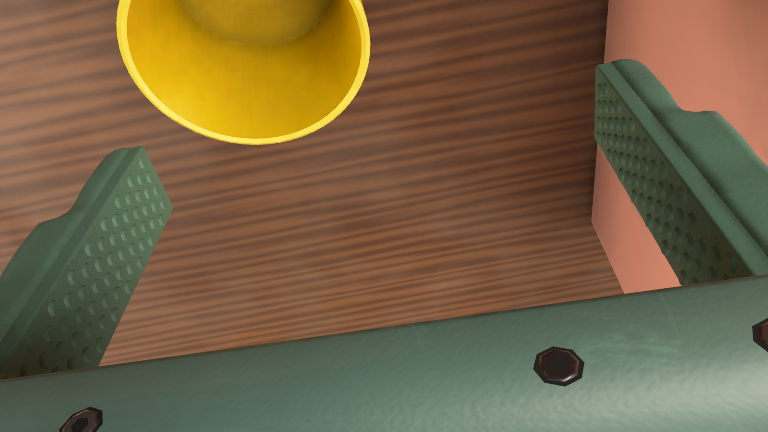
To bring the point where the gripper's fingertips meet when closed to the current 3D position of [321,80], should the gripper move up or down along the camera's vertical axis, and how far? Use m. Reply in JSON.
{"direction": "up", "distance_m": 0.027}

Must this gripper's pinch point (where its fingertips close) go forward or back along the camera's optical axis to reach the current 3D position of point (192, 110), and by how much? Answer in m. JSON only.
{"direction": "forward", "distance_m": 0.041}

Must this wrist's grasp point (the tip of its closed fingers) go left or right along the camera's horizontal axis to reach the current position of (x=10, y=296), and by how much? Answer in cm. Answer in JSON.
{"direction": "left", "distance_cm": 6.3}

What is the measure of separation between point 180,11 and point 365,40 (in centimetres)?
7.9

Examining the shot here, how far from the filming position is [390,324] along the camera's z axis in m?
0.400

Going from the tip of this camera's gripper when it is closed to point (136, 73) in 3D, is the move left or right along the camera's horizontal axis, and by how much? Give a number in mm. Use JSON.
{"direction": "left", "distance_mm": 67}

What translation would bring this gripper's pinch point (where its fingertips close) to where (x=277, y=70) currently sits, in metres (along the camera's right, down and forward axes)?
(-0.035, -0.034, 0.067)

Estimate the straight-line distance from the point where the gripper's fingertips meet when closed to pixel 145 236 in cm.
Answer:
5.9

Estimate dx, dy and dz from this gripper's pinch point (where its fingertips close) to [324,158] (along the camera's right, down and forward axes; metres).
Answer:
(-0.024, -0.008, 0.134)

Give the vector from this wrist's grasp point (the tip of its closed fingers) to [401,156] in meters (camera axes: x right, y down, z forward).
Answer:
(0.012, -0.010, 0.139)

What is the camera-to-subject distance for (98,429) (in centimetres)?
6.4

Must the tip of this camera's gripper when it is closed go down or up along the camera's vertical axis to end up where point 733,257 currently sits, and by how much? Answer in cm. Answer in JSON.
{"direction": "down", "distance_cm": 2.5}

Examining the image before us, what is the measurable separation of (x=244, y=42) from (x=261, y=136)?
5.1cm

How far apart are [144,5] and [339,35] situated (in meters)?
0.062

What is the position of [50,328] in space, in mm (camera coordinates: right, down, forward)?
(-59, 20, 106)

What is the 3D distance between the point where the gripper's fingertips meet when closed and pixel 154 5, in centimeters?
9.3

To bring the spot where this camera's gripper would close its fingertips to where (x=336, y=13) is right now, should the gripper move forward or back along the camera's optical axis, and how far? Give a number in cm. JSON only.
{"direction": "forward", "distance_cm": 6.1}

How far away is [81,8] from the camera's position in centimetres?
21.9

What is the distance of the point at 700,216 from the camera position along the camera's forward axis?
0.310 ft

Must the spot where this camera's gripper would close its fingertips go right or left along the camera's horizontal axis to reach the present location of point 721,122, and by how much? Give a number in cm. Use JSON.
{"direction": "right", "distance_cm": 6.5}
